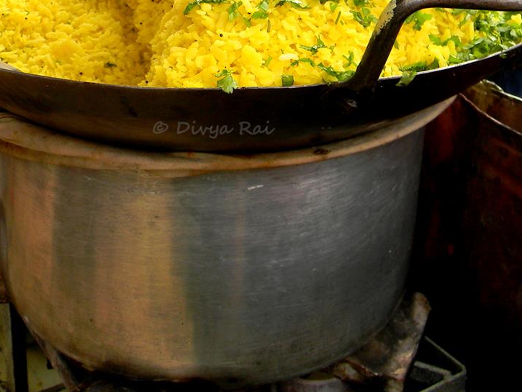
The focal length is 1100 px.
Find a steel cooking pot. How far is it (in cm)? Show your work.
Location: (204, 248)
Endpoints: (0, 244), (410, 251)
Span in the image = √((410 − 0)² + (251 − 244)²) = 410 px
Actual span ≈ 32.5 cm
Depth = focal length × actual span / span in the image = 1100 × 32.5 / 410 = 87.2 cm
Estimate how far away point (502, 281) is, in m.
1.02
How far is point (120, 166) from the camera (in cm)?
82.2
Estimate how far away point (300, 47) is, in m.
0.79
